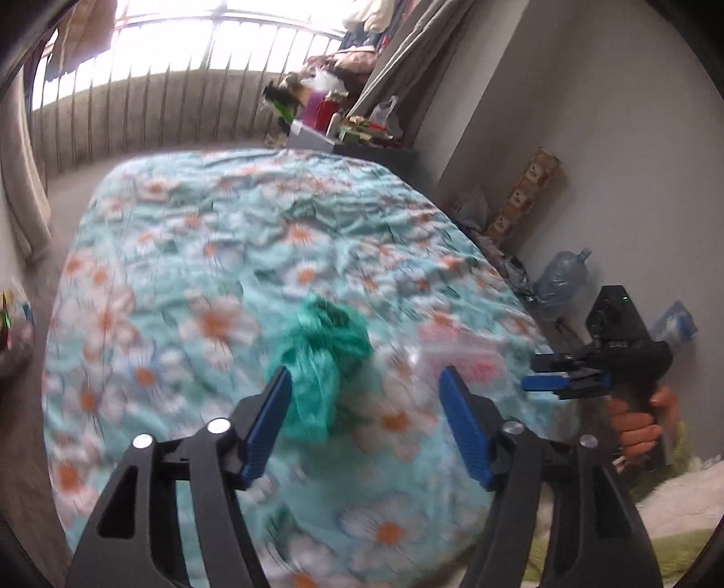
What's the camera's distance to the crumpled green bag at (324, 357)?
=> 7.0 in, roughly.
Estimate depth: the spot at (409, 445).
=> I'd estimate 7.4 in.
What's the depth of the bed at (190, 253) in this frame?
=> 9.4 in.
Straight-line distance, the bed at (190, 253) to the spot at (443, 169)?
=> I get 54.5 in.
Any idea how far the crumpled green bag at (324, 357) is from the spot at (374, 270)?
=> Roughly 6.4 in.
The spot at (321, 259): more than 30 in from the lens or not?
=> No
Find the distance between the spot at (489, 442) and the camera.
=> Somewhere near 2.8 in.
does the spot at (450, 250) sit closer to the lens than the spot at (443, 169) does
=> Yes
